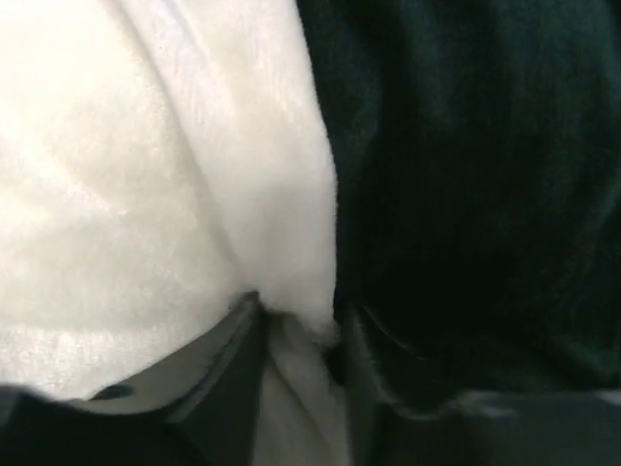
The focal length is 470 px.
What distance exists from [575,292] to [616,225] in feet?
0.075

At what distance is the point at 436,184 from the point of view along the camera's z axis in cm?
12.8

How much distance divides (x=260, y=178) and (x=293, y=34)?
3.4 cm

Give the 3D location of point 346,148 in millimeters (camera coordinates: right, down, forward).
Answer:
(9, -21, 120)

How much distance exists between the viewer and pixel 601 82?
124 mm

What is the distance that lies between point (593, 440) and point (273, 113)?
0.318 feet

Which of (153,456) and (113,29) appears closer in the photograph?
(153,456)

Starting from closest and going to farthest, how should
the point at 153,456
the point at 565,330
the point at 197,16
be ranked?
1. the point at 153,456
2. the point at 197,16
3. the point at 565,330

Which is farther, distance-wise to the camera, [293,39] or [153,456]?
[293,39]

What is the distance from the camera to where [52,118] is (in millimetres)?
114

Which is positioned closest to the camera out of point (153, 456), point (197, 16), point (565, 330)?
point (153, 456)

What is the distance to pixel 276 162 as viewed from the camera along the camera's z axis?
0.379ft

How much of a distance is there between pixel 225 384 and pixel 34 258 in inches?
2.51

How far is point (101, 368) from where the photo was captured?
12.1 cm

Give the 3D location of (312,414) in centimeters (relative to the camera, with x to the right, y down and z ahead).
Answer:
(0.1, 5.3, 13.7)

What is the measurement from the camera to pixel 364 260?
13.1cm

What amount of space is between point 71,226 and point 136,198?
0.017 m

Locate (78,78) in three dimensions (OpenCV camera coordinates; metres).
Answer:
(-0.055, -0.037, 0.114)

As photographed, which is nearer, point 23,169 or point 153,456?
point 153,456

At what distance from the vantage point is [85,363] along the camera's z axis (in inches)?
4.72

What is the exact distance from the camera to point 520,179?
129 mm

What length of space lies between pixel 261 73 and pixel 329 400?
0.091 meters

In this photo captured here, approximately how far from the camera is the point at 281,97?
0.112 meters
